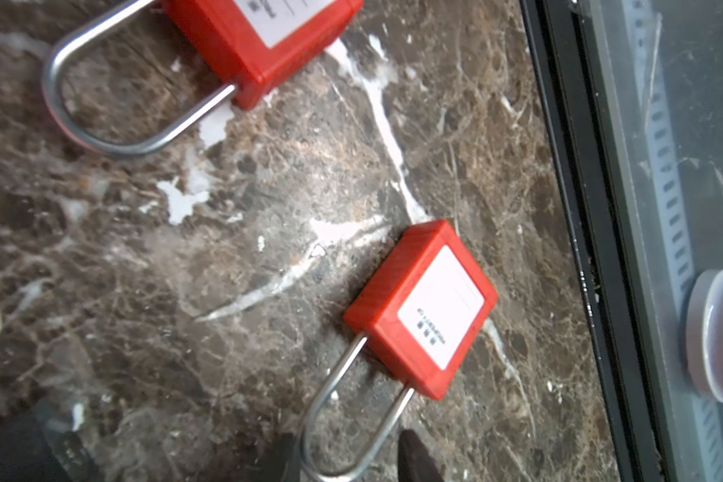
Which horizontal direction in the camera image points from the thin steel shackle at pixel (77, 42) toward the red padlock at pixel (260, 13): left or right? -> right
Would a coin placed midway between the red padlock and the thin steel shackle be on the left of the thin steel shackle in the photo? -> no
